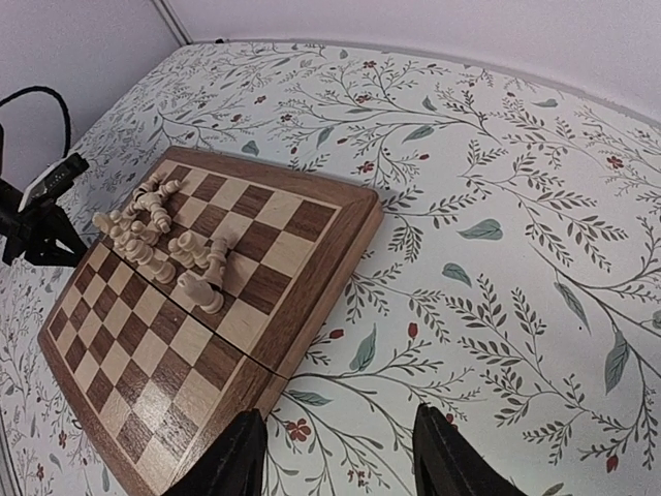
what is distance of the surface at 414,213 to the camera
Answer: 25.9 cm
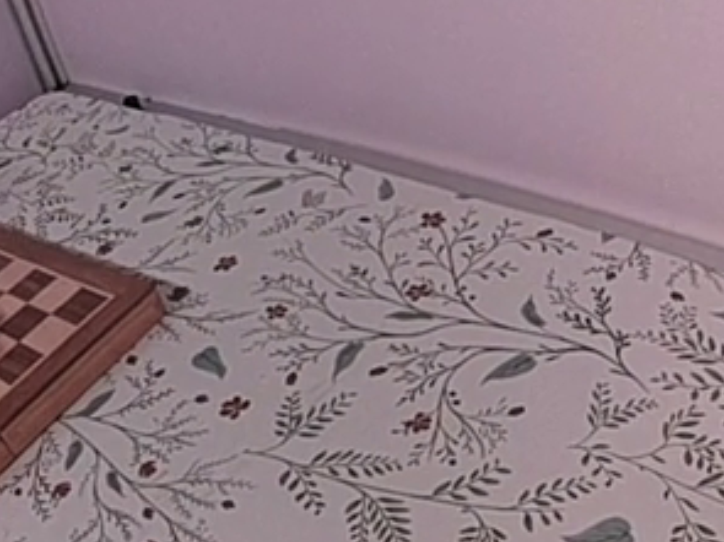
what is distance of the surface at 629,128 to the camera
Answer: 50.9 cm
